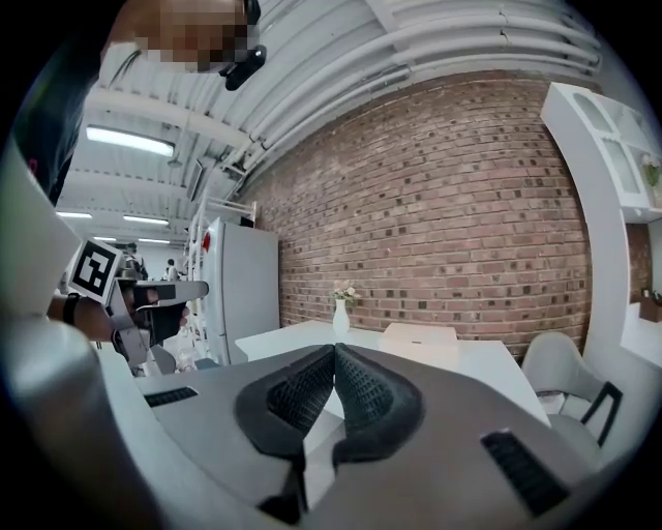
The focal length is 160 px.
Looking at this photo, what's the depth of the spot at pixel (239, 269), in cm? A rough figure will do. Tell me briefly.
Measured from the camera, the spot at pixel (239, 269) is 113 cm away.
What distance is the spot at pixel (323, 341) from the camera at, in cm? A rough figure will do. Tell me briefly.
The spot at pixel (323, 341) is at a depth of 82 cm.
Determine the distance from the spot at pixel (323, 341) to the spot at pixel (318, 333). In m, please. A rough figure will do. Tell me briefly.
The distance from the spot at pixel (323, 341) to the spot at pixel (318, 333) is 0.12 m.
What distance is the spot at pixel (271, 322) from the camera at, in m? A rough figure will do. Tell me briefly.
Along the camera's viewing axis, the spot at pixel (271, 322) is 1.34 m out.
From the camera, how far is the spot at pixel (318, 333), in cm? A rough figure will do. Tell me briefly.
Measured from the camera, the spot at pixel (318, 333) is 94 cm away.
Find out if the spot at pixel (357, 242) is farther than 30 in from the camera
Yes
